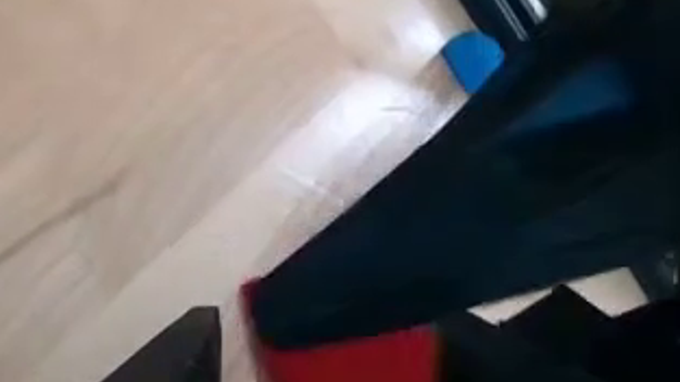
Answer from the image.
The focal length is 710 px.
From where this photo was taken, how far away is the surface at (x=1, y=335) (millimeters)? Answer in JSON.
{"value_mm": 151}

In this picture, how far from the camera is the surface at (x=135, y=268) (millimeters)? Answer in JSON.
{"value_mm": 189}

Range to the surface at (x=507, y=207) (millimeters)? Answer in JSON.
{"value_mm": 88}

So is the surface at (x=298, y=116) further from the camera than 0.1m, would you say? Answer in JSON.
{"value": true}

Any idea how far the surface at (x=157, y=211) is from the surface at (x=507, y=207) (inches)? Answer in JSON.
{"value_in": 5.4}

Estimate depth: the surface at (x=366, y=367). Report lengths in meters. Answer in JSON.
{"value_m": 0.089}

